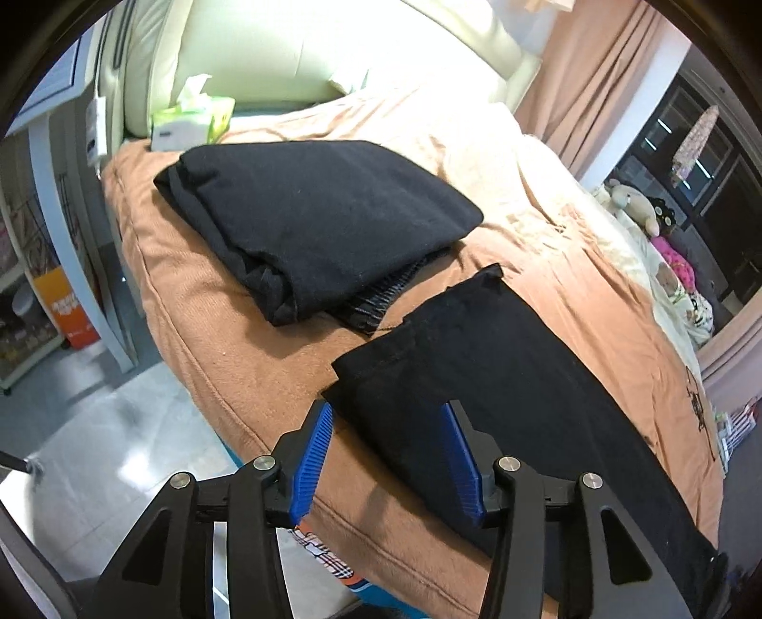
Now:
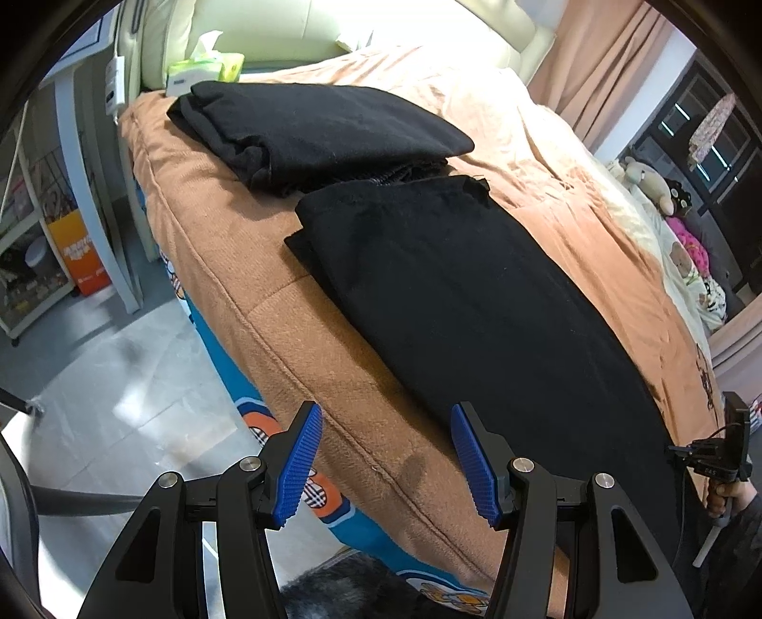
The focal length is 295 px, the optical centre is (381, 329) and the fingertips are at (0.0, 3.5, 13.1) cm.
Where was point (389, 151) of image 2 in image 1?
[412, 255]
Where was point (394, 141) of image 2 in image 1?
[415, 237]
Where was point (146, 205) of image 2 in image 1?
[145, 310]
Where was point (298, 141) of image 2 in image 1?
[322, 263]
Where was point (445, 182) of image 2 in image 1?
[467, 285]
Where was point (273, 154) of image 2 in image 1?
[296, 289]
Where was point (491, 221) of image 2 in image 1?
[504, 312]
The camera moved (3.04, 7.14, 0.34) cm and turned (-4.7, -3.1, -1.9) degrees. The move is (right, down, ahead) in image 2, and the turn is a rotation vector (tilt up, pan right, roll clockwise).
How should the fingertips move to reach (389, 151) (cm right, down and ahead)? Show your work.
Match in image 1: (412, 255)
Lens distortion: too large to triangulate
Depth by eye ≈ 20.9 cm
Right of the camera ≈ 0.7 cm
Down from the camera ≈ -14.6 cm
From the fingertips = (right, down, depth) - fingertips = (0.7, -14.6, 20.9) - (0.0, 3.5, 13.1) = (0.7, -18.1, 7.8) cm
Between the fingers? no
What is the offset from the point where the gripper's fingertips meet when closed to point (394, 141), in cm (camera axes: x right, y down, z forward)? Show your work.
Match in image 1: (415, 237)
Lens distortion: too large to triangulate
Depth by eye ≈ 22.5 cm
Right of the camera ≈ 1.2 cm
Down from the camera ≈ -17.0 cm
From the fingertips = (right, down, depth) - fingertips = (1.2, -17.0, 22.5) - (0.0, 3.5, 13.1) = (1.2, -20.5, 9.4) cm
Between the fingers? no
